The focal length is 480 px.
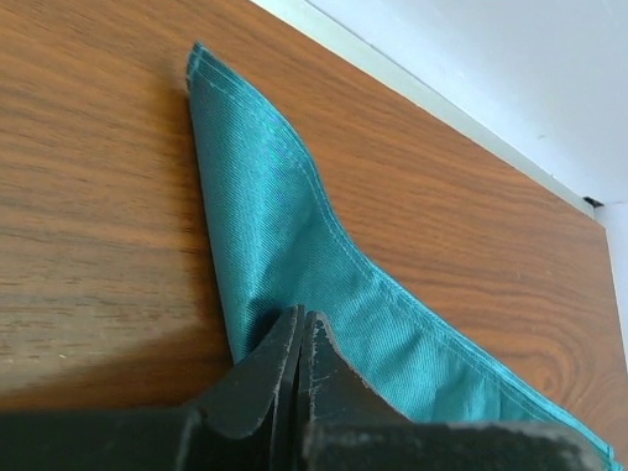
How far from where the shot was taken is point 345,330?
180 millimetres

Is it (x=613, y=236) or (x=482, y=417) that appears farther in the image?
(x=613, y=236)

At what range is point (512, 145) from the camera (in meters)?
0.390

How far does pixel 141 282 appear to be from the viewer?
0.127 meters

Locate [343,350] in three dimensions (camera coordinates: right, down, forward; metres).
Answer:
(0.011, 0.042, 0.177)

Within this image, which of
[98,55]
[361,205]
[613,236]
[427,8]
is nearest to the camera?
[98,55]

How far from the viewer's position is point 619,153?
0.422 metres

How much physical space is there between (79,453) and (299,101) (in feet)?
0.551

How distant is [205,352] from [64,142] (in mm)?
66

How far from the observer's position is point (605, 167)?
0.457 metres

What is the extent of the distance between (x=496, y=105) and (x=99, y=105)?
27.5cm

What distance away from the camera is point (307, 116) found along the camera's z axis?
0.617 ft

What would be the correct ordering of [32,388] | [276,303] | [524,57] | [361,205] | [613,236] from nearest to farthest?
1. [32,388]
2. [276,303]
3. [361,205]
4. [524,57]
5. [613,236]

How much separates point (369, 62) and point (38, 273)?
0.187m

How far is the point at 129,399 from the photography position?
119mm

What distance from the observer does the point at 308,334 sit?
0.395 feet

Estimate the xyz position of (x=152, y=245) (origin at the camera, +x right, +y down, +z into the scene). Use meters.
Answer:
(-0.043, 0.003, 0.131)

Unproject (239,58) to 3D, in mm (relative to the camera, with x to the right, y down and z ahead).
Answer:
(-26, -61, 167)

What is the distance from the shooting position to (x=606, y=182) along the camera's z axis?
50.0cm

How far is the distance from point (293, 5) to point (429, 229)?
4.74 inches

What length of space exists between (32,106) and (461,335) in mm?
203

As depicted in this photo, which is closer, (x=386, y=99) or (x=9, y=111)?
(x=9, y=111)

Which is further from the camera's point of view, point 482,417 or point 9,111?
point 482,417
